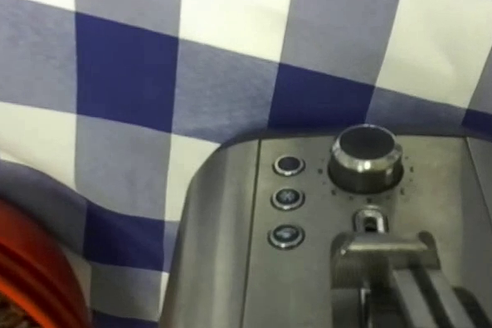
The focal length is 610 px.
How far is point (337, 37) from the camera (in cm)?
22.9
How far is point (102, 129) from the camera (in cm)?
25.7
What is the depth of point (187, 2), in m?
0.223
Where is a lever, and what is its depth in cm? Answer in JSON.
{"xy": [382, 254], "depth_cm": 16.9}
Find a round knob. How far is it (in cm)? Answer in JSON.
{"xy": [366, 162], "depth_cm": 20.1}
